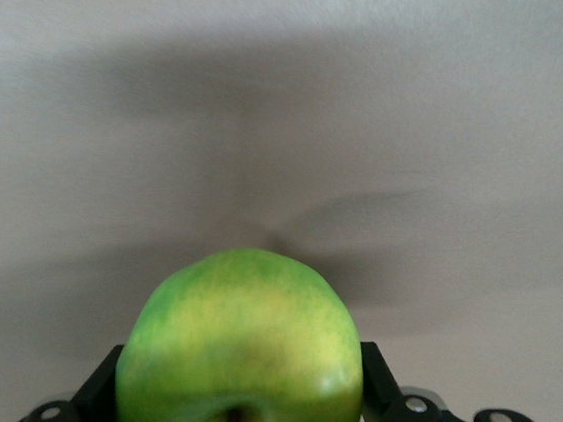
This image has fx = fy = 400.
Query: closer to camera: point (236, 124) or point (62, 402)?
Result: Point (62, 402)
Query: What distance is point (147, 113) from the camera at?
Result: ~17.2 cm
Query: Which lies at the greater depth: point (19, 365) or point (531, 238)?
Result: Point (19, 365)
Query: In this photo, does point (404, 227) lie less than 30 cm from the point the shot was taken from?
Result: Yes
Query: How far away from the viewer does point (38, 416) sit?
Result: ~10.3 cm
